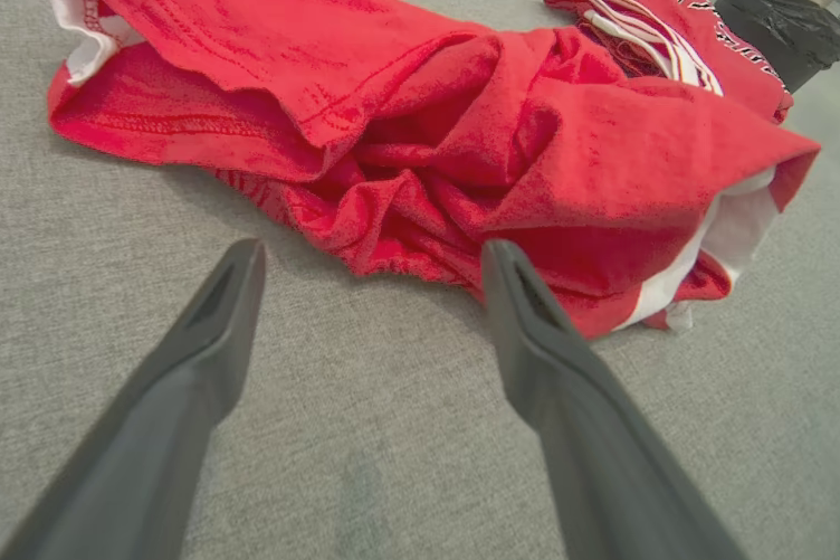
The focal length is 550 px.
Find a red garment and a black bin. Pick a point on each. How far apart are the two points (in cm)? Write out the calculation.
Red garment: at (423, 132), depth ≈ 18.8 cm
Black bin: at (800, 37), depth ≈ 100.4 cm
Difference in the image plane ≈ 88.3 cm
Depth difference = 100.4 - 18.8 = 81.6 cm
Total distance = sqrt(difference in the image plane^2 + depth difference^2) = sqrt(88.3^2 + 81.6^2) = 120.2 cm
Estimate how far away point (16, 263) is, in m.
0.158
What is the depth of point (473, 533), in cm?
16.1
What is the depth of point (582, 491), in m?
0.063
